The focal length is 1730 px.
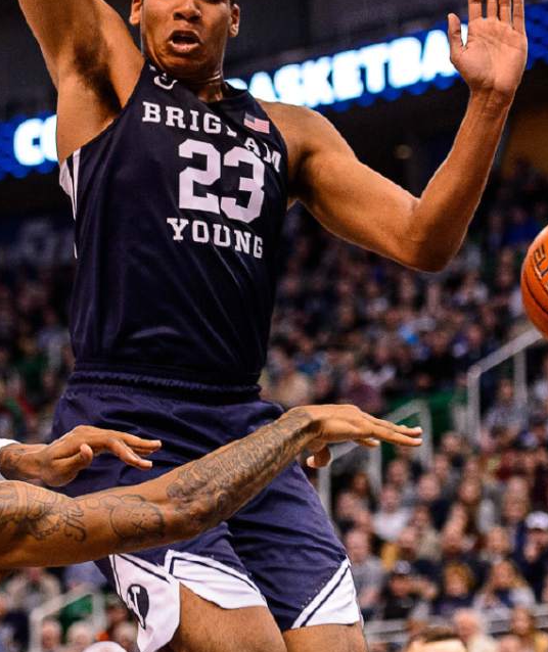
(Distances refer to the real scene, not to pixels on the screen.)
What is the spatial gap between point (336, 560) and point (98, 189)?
1.21 m

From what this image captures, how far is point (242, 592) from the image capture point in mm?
4480

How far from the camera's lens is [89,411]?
4.64 metres

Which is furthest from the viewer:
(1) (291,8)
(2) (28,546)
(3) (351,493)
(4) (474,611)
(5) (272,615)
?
(1) (291,8)

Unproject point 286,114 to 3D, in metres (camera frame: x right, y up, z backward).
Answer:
(0.04, 0.62, -5.07)

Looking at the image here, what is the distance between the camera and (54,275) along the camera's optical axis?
81.0 feet

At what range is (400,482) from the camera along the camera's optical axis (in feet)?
48.7

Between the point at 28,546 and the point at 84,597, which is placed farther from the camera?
the point at 84,597

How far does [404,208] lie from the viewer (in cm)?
470

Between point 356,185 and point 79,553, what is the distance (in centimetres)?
159

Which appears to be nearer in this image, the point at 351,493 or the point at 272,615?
the point at 272,615

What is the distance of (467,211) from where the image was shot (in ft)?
14.8

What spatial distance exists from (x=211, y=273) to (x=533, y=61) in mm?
16411

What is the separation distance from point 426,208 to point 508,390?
443 inches

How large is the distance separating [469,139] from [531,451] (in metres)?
9.66

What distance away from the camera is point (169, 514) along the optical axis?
3.90 m

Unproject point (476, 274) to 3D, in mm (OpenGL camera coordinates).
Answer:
(2207, 563, -18856)

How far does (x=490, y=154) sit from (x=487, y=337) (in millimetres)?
12943

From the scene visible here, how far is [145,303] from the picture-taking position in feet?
15.3

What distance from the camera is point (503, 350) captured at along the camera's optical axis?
16.6 meters

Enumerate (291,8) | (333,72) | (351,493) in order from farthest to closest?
(291,8)
(333,72)
(351,493)

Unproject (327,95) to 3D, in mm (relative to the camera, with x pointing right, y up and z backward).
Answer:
(679, 2915, -21803)
